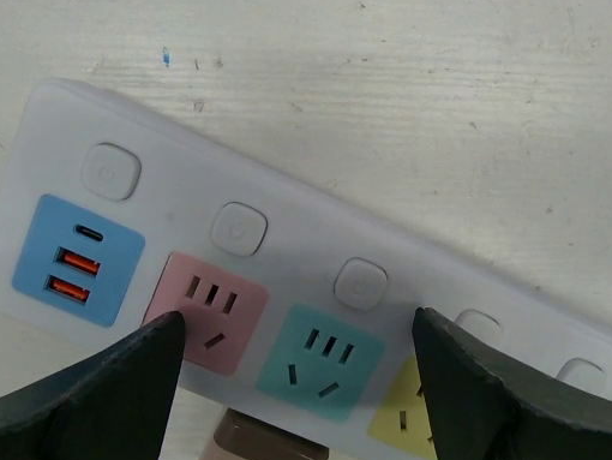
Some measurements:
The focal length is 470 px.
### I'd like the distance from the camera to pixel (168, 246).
14.5 cm

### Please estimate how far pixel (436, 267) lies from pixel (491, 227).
3.7 cm

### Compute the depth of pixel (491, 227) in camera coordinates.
17.0 cm

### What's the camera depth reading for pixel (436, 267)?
14.8 cm

